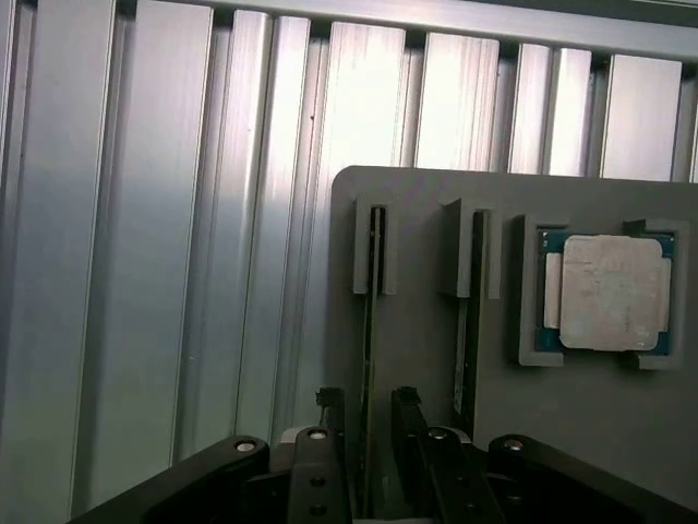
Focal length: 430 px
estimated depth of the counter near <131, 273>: 176 millimeters
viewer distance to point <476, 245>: 151 millimeters
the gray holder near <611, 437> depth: 173 millimeters
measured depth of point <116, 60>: 177 millimeters
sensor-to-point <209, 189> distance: 178 millimeters
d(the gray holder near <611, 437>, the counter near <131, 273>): 208 millimeters
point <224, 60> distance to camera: 179 millimeters
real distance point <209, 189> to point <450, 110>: 106 millimeters
